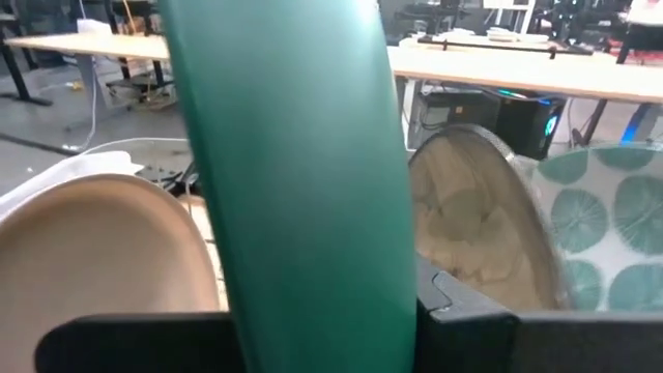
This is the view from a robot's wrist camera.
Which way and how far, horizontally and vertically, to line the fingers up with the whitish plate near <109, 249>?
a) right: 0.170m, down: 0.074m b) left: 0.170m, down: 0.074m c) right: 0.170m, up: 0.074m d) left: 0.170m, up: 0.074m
b
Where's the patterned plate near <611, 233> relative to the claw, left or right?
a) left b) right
b
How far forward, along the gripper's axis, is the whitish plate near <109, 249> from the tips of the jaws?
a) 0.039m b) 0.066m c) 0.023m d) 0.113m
d
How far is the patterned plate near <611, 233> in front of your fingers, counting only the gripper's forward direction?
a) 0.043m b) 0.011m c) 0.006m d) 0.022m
a
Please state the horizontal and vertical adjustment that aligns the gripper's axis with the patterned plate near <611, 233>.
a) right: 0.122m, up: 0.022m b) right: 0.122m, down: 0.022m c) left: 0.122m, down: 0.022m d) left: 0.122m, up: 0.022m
b
